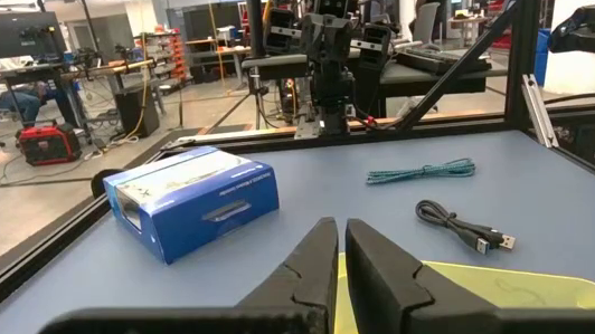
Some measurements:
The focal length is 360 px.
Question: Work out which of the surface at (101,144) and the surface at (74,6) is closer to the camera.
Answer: the surface at (101,144)

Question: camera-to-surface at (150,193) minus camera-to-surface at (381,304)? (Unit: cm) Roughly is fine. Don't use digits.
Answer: thirty-eight centimetres

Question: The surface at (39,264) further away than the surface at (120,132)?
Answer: no

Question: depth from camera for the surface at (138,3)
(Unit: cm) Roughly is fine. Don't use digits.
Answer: four hundred forty-one centimetres

